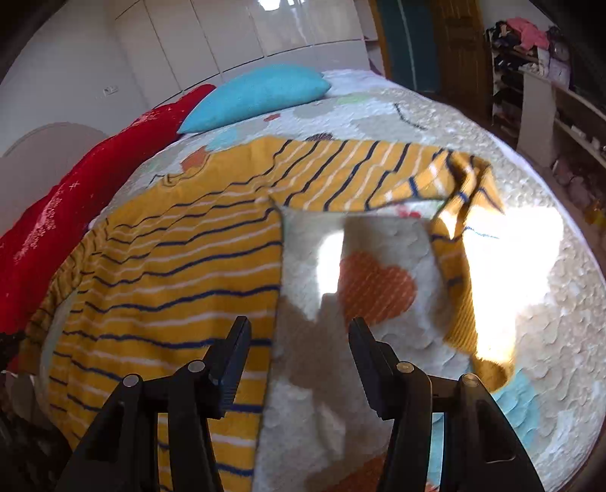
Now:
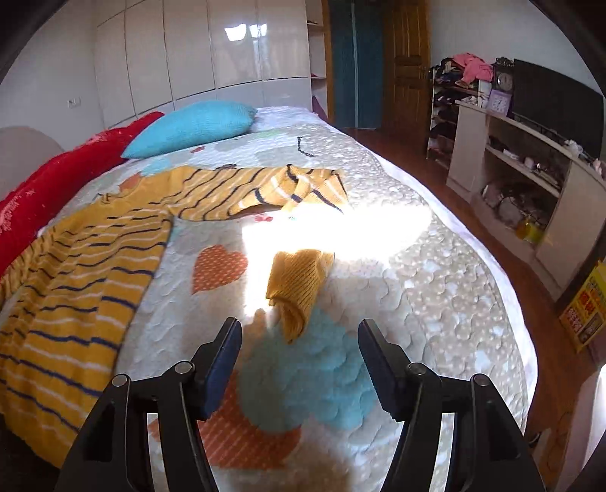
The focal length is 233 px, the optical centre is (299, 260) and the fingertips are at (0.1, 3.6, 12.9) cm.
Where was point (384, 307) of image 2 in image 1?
[546, 340]
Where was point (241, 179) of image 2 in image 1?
[355, 156]
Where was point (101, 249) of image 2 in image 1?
[177, 250]
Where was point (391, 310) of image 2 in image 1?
[551, 342]
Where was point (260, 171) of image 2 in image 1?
[375, 146]
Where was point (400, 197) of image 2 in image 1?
[532, 194]
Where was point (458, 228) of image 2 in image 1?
[580, 237]
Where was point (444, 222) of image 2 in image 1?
[572, 230]
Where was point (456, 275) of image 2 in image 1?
[589, 299]
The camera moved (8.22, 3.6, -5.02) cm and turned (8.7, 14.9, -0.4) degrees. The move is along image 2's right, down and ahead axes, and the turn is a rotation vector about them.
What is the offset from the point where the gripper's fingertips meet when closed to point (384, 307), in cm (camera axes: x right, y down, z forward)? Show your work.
Match in image 1: (546, 340)
Lens distortion: too large to triangulate
Depth ≈ 16.2 cm
Right of the camera ≈ 6.3 cm
Down from the camera ≈ 3.5 cm
Offset = (right, down, depth) − fingertips = (6.3, 3.5, 16.2) − (0.1, 3.6, 12.9) = (6.2, -0.1, 3.3) cm
Would closing now pinch that exact spot? no
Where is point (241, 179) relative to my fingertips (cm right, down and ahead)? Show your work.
Match in image 1: (355, 156)
Lens distortion: too large to triangulate
Depth ≈ 31.0 cm
Right of the camera ≈ -8.2 cm
Down from the camera ≈ -11.5 cm
Offset = (right, down, depth) − fingertips = (-8.2, -11.5, 31.0) − (0.1, 3.6, 12.9) = (-8.3, -15.1, 18.1) cm
Would closing now pinch that exact spot? no
